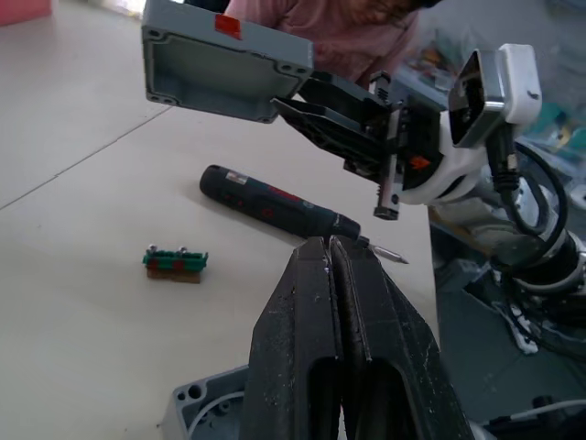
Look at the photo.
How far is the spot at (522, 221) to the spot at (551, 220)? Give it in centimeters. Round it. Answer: 6cm
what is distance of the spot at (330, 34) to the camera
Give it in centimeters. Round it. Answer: 91cm
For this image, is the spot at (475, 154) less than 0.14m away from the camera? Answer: No
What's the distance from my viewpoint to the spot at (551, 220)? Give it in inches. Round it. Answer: 11in
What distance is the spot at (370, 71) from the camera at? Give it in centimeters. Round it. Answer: 103cm
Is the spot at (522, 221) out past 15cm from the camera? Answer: Yes
